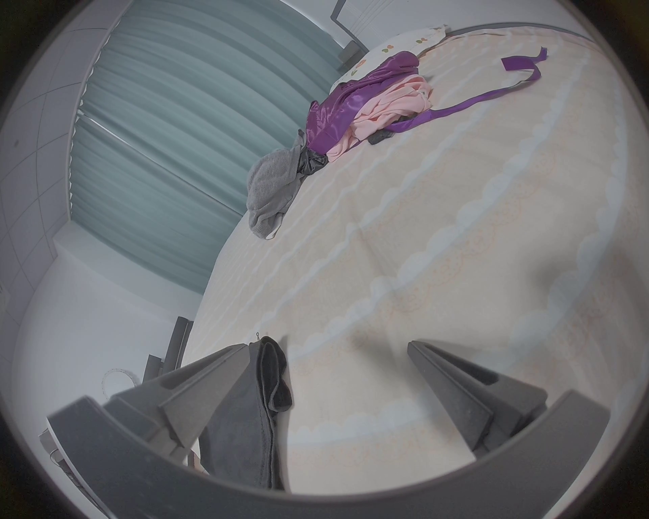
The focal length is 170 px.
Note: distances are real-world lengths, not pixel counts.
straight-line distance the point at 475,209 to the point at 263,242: 0.41 meters
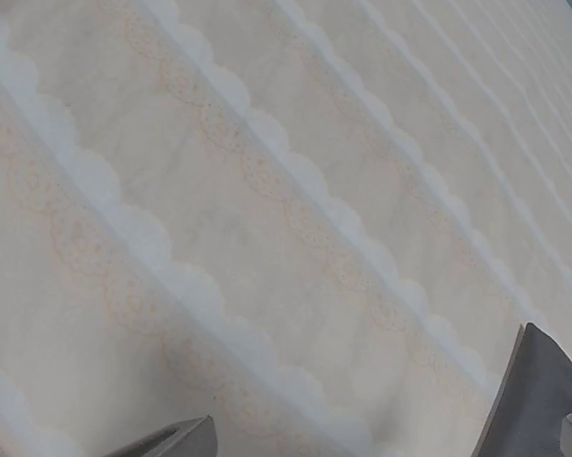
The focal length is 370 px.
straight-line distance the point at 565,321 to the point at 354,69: 0.26 meters
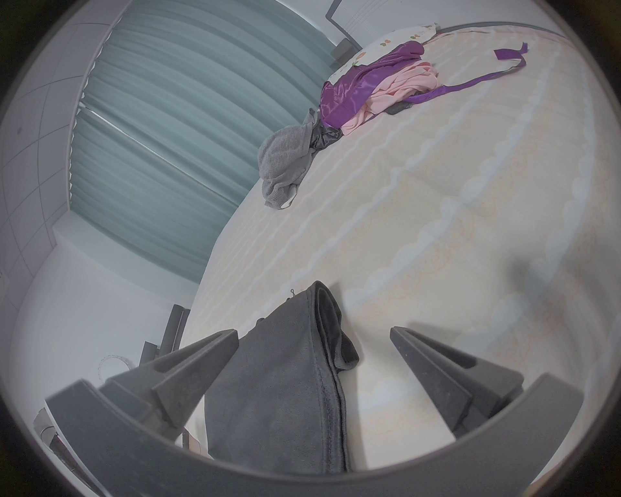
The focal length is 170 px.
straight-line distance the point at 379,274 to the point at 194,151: 1.78 meters
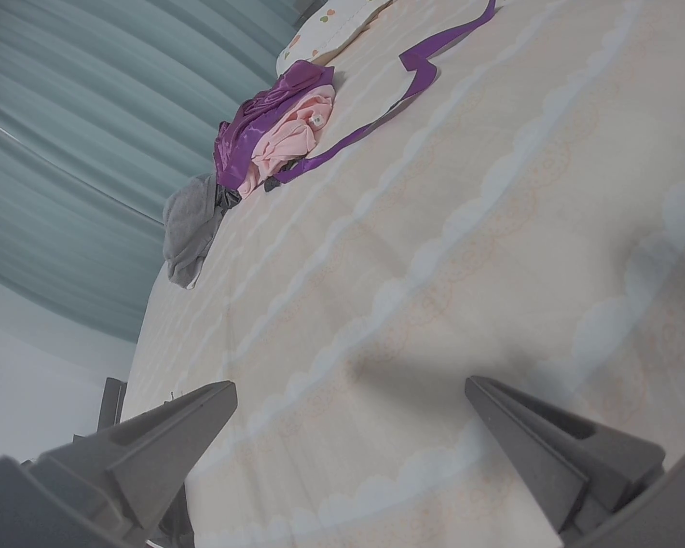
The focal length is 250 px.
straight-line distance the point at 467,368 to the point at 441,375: 0.01 meters
